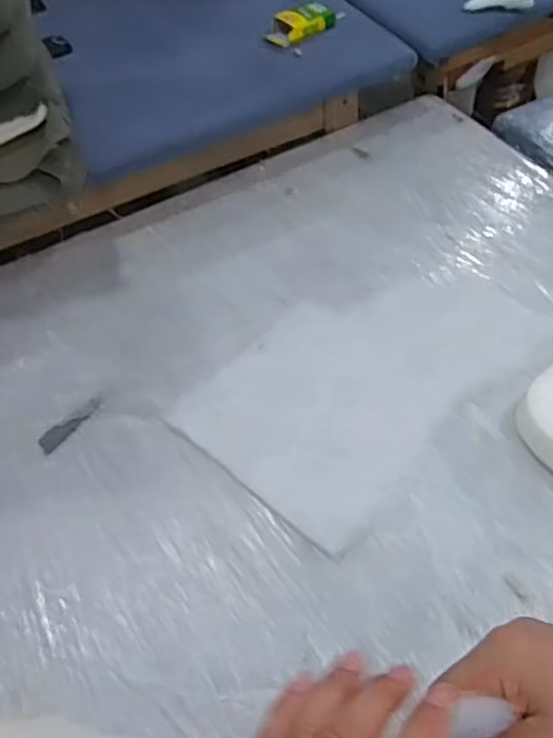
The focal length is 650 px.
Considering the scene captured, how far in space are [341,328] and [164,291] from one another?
0.335 metres

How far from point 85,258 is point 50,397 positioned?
0.348m

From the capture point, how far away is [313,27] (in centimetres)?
141.6

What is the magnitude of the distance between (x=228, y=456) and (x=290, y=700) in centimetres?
63.7

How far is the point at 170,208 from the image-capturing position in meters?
1.339

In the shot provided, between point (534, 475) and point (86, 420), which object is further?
point (86, 420)

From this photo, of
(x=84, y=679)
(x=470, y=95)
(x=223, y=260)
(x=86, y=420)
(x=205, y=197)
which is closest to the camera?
(x=84, y=679)

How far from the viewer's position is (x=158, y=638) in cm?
80.6

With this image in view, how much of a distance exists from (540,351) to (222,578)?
602 mm

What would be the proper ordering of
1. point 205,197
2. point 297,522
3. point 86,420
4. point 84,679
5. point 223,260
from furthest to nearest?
point 205,197
point 223,260
point 86,420
point 297,522
point 84,679

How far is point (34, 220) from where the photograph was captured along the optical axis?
1.297 m

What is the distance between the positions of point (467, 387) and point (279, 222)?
50.6 cm

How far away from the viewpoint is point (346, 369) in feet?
3.356

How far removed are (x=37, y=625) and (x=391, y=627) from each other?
1.463ft

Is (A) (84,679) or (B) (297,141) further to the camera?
(B) (297,141)

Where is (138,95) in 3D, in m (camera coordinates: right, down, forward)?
(-0.285, -0.570, 1.390)

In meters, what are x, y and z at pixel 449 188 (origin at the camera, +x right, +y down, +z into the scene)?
(0.341, -0.353, 1.265)

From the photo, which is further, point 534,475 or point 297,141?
point 297,141

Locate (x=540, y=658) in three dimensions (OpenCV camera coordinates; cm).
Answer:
(12.9, 14.1, 30.7)

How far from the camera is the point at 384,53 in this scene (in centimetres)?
138.9

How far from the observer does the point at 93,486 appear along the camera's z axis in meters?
0.940

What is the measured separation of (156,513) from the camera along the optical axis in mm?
904

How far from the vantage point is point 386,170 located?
132.6 centimetres
